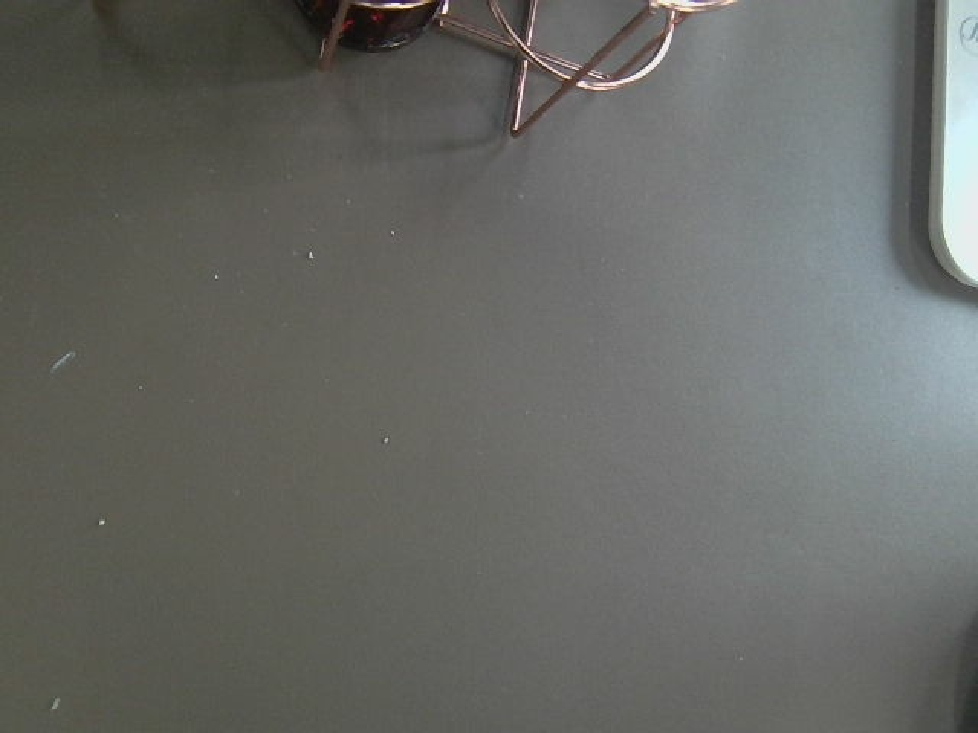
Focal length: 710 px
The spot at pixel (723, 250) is 0mm above the table.
